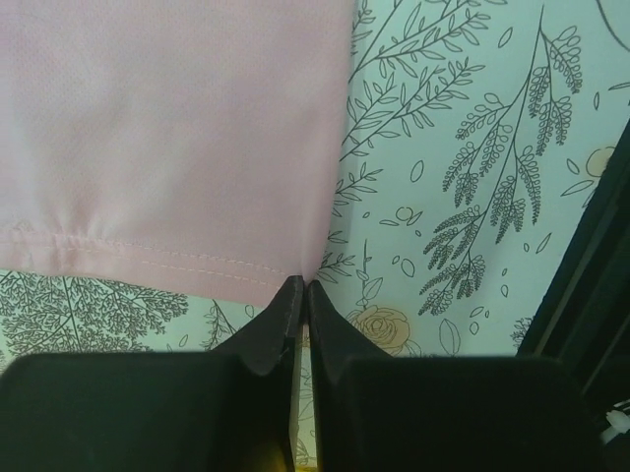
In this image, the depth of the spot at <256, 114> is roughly 13 cm.
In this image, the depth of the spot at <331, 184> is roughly 14 cm.
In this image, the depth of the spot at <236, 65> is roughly 12 cm.
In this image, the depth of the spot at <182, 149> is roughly 14 cm.
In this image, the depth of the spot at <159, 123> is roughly 13 cm.
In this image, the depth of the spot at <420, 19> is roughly 11 cm.
